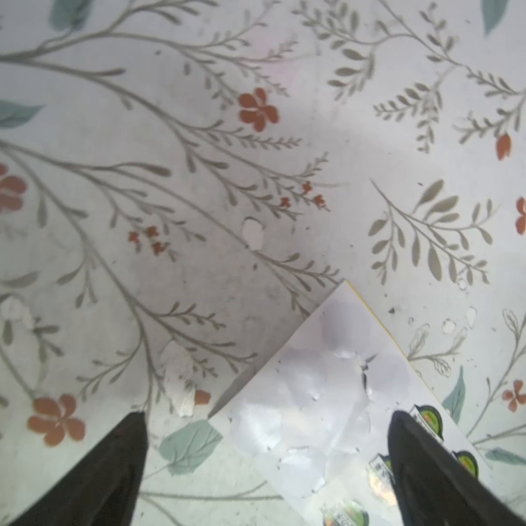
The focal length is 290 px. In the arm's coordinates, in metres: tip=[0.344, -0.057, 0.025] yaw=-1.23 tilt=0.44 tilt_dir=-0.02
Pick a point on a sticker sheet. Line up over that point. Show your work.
Sticker sheet: pixel (308, 419)
Spot straight below the gripper: (266, 393)
Error right in the image: about 0.017 m
Error up in the image: about -0.011 m
Image right, in the arm's axes = (cos(yaw), sin(yaw)) = (cos(-1.23), sin(-1.23)) = (0.334, -0.942)
Image up, in the arm's axes = (-sin(yaw), cos(yaw)) = (0.942, 0.334)
Move = error right * image right + error up * image up = 0.017 * (0.334, -0.942) + (-0.011) * (0.942, 0.334) = (-0.005, -0.020) m
Target = tip + move = (0.344, -0.057) + (-0.005, -0.020) = (0.339, -0.077) m
Length of the move = sqrt((-0.005)^2 + (-0.020)^2) = 0.021 m
Lined up already (within 0.02 m)? 0.021 >= 0.02, so no
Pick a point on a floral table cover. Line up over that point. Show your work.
Floral table cover: pixel (144, 168)
Spot straight below the gripper: (266, 393)
Error right in the image: about -0.042 m
Error up in the image: about 0.080 m
Image right, in the arm's axes = (cos(yaw), sin(yaw)) = (cos(-1.23), sin(-1.23)) = (0.334, -0.942)
Image up, in the arm's axes = (-sin(yaw), cos(yaw)) = (0.942, 0.334)
Move = error right * image right + error up * image up = -0.042 * (0.334, -0.942) + 0.080 * (0.942, 0.334) = (0.061, 0.066) m
Target = tip + move = (0.344, -0.057) + (0.061, 0.066) = (0.405, 0.009) m
Length of the move = sqrt(0.061^2 + 0.066^2) = 0.090 m
Lined up already (within 0.02 m)? 0.090 >= 0.02, so no
